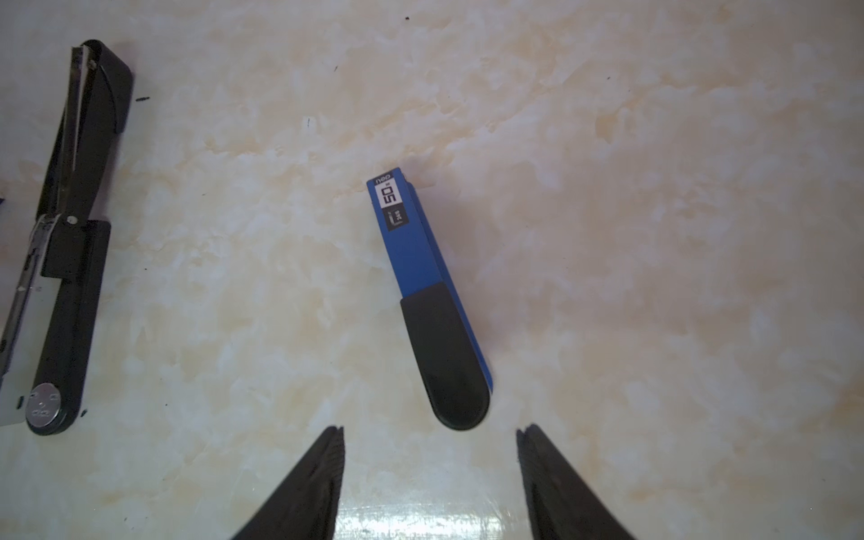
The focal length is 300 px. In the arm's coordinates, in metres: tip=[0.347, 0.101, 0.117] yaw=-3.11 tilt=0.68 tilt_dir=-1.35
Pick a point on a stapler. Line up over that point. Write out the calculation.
Stapler: at (73, 276)
Going straight down, the gripper lands at: (440, 409)
Gap right in the image: about -0.287 m
Gap up in the image: about 0.074 m
Image right, in the arm's axes = (cos(yaw), sin(yaw)) = (cos(-3.11), sin(-3.11)) = (-1.000, -0.032)
Image up, in the arm's axes = (-sin(yaw), cos(yaw)) = (0.032, -1.000)
Move = gap right * image right + gap up * image up = -0.287 * (-1.000, -0.032) + 0.074 * (0.032, -1.000) = (0.289, -0.065) m
Target = tip + move = (0.347, 0.101) + (0.289, -0.065) = (0.636, 0.036) m
Distance to move = sqrt(0.289^2 + (-0.065)^2) = 0.296 m
Lined up before the move (within 0.02 m)? 0.296 >= 0.02, so no
